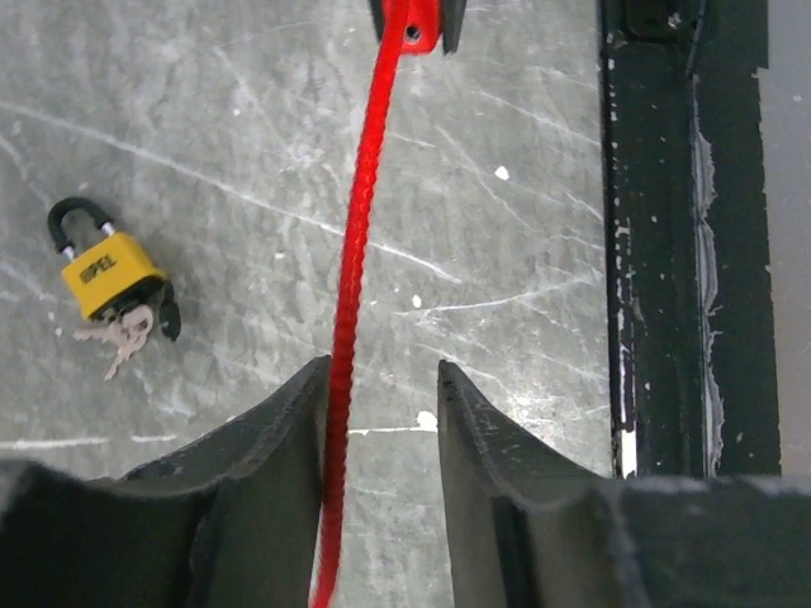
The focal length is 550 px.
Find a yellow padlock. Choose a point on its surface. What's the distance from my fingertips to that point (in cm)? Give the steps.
Where the fingertips would meet: pixel (385, 371), depth ≈ 14.9 cm
Yellow padlock: pixel (112, 278), depth ≈ 31.9 cm
Ahead = object depth - fingertip depth = 31.9 - 14.9 = 17.0 cm
Right of the fingertips ≈ -16.8 cm
Down from the fingertips ≈ -3.5 cm
Total distance = sqrt(ahead^2 + right^2 + down^2) = sqrt(17.0^2 + (-16.8)^2 + (-3.5)^2) = 24.2 cm
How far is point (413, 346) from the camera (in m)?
0.37
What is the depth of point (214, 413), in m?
0.35
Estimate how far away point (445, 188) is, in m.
0.37
